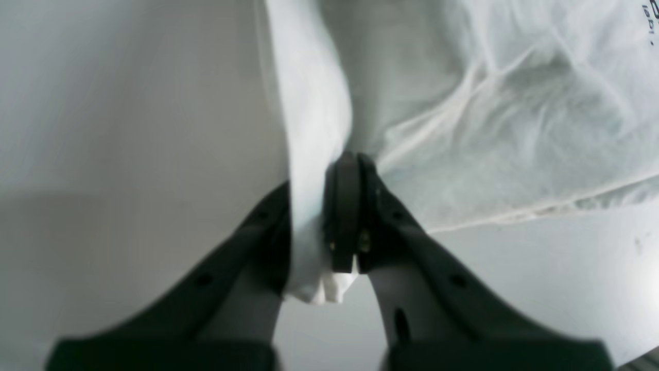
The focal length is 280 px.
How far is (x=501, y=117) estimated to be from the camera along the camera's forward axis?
0.487ft

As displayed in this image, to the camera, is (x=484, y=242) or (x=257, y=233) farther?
(x=484, y=242)

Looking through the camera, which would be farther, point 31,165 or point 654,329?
point 654,329

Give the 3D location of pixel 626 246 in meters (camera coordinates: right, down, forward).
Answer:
(0.187, 0.037, 0.175)

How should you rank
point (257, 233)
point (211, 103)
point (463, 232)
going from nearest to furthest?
point (257, 233) < point (211, 103) < point (463, 232)

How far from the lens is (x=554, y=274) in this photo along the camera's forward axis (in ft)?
0.560

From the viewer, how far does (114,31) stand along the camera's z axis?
4.18 inches

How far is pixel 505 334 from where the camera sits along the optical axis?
0.050 m

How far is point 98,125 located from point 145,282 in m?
0.070

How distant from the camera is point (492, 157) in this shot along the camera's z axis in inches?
5.96

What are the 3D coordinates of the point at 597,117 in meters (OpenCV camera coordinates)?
(0.147, -0.040, 0.155)

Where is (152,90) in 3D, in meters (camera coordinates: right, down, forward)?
(-0.074, -0.039, 0.112)

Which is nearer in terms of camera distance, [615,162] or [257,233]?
[257,233]

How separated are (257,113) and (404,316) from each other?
96 mm

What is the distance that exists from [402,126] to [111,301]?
0.156 metres

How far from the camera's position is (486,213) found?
15.5 centimetres

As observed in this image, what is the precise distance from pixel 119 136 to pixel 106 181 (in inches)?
0.77

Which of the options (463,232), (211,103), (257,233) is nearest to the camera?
(257,233)

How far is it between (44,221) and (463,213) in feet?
0.637

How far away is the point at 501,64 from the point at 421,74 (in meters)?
0.045

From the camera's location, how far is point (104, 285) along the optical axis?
0.123 metres

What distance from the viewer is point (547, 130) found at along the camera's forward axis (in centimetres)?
15.3

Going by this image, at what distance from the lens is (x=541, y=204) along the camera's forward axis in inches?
6.25
